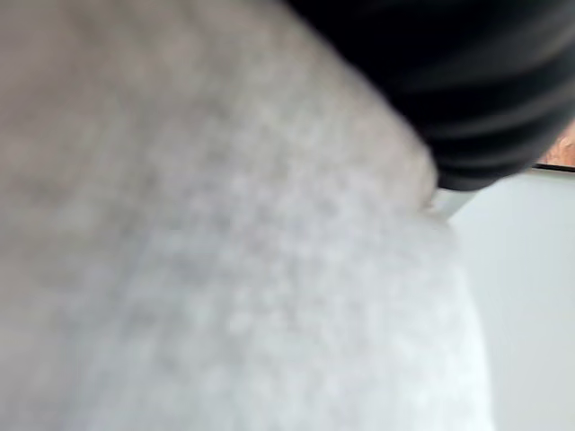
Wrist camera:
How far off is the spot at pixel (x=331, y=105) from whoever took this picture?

about 7.0 cm

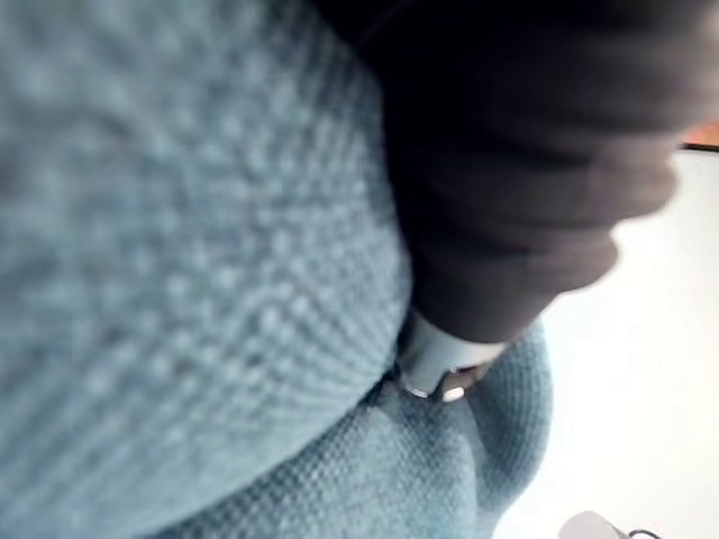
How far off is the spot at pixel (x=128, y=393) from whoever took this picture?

about 3.9 cm

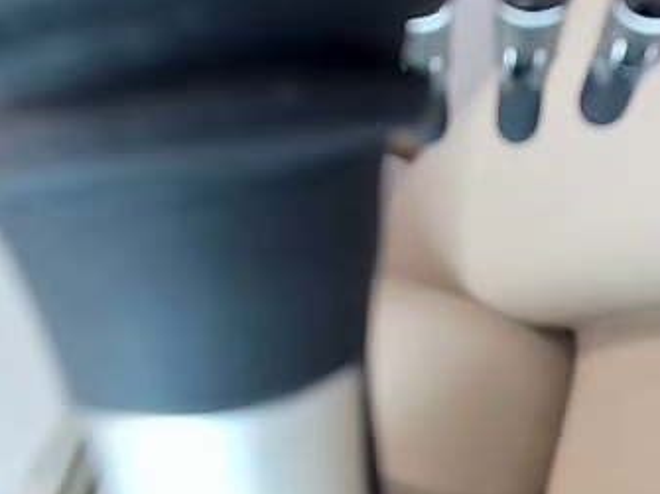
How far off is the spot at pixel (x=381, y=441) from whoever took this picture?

about 49.9 cm

